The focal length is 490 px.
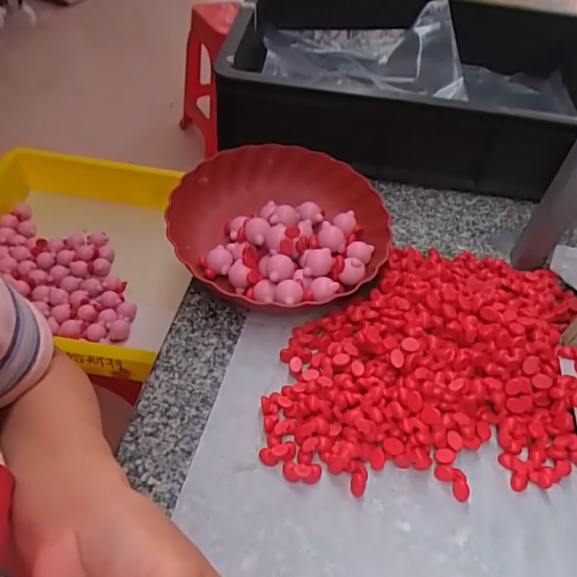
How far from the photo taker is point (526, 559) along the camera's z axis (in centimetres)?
38.1

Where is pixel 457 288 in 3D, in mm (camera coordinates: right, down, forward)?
(175, 0, 508)

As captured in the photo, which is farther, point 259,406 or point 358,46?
point 358,46

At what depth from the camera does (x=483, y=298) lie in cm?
47.8

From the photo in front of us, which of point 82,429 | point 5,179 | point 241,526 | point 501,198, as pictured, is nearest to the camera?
point 82,429

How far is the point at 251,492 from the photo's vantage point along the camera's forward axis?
398mm

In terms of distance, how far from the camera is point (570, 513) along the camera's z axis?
0.409 m

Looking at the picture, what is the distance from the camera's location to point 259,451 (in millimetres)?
418

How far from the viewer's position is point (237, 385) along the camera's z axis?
0.460 m

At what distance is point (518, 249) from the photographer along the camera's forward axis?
0.586 meters

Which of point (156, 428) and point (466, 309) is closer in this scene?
point (156, 428)

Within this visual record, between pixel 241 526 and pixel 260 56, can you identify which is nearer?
pixel 241 526

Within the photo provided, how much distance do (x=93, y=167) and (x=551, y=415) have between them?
87.5cm

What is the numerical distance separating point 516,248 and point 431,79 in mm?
421

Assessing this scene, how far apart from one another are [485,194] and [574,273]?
17.3cm

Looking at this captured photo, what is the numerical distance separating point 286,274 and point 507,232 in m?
0.324

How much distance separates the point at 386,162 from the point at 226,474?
1.459 feet

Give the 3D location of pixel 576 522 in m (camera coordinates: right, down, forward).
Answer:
(0.236, 0.192, 0.403)

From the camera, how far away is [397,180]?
678 mm

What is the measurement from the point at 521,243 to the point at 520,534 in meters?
0.324

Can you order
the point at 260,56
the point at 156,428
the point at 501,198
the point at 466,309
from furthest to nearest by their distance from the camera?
the point at 260,56
the point at 501,198
the point at 466,309
the point at 156,428

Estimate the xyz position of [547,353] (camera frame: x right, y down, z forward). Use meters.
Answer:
(0.253, 0.064, 0.480)

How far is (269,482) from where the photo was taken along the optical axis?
40.5cm
